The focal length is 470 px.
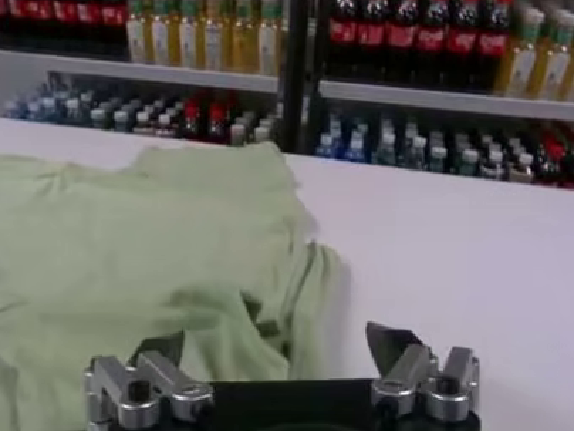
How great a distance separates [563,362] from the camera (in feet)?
1.051

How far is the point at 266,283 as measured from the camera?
1.186 ft

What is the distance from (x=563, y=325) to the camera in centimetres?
35.3

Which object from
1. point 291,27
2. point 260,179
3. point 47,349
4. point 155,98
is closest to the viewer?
point 47,349

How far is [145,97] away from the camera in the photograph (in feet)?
5.152

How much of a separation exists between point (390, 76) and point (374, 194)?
2.692 ft

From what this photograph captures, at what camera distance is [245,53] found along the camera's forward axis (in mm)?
1274

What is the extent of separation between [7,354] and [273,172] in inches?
12.76

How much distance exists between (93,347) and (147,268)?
9.0cm

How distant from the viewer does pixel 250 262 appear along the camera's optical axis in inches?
15.18

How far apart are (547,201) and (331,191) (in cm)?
23.5

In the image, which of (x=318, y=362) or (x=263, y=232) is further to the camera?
(x=263, y=232)

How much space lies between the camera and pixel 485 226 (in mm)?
469

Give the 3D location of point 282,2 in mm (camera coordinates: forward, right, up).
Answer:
(1212, -14, 537)

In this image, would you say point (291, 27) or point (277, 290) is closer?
point (277, 290)

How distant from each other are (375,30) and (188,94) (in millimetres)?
641

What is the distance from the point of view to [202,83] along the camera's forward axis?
129.5 cm

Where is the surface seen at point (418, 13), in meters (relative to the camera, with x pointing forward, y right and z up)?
(1.179, 0.318, 0.489)

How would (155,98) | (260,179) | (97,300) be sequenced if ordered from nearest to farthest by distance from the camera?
(97,300) → (260,179) → (155,98)

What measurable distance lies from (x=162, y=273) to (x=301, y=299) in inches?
4.46

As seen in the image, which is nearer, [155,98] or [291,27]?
[291,27]

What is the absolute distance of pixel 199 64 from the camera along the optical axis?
1.297 m

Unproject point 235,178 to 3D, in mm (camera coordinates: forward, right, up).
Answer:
(515, -57, 40)
